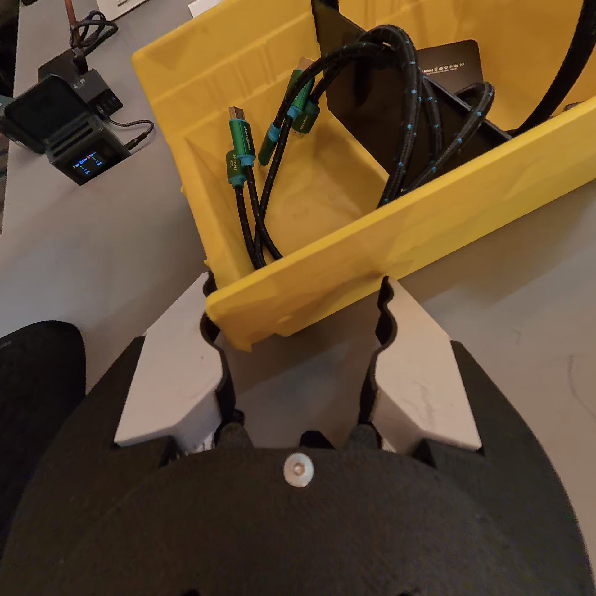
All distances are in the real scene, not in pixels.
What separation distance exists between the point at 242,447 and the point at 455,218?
0.127 meters

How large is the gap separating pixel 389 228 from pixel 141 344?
0.321 feet

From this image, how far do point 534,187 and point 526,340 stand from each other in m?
0.084

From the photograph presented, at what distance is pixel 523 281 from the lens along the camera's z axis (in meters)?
0.159

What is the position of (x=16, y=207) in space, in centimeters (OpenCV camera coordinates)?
(-39.1, -12.6, 34.8)

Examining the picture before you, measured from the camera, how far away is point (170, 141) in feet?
0.669

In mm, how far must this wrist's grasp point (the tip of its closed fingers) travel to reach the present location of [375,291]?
62

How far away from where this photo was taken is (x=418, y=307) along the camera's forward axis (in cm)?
10.4

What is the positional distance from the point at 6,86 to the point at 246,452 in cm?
199.7

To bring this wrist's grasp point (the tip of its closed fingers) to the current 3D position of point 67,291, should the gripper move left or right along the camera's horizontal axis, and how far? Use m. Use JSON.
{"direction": "left", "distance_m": 0.233}

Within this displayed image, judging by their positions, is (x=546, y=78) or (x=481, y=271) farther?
(x=546, y=78)

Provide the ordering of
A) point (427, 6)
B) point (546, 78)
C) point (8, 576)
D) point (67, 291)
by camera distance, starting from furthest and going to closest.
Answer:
1. point (67, 291)
2. point (427, 6)
3. point (546, 78)
4. point (8, 576)

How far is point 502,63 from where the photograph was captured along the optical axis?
208mm

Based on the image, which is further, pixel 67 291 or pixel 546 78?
pixel 67 291

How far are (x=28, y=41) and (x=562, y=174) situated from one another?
1.159 m

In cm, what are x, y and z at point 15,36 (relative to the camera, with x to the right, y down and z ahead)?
(-130.9, -121.0, 115.8)

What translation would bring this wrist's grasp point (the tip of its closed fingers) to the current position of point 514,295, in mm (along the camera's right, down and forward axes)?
(135, 14, 5)

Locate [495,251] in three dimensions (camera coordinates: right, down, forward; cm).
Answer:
(13.4, -3.1, 17.0)

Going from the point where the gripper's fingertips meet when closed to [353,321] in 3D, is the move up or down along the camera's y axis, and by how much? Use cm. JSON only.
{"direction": "down", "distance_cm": 3.1}

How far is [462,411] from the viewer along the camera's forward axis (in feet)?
0.212

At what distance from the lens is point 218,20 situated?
0.171 meters

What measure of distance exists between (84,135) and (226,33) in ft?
0.778

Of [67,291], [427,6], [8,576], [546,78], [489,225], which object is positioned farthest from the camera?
[67,291]

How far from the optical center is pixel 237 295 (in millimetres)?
91

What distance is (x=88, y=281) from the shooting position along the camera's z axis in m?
0.251

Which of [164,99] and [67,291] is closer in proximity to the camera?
[164,99]

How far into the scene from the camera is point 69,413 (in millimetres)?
188
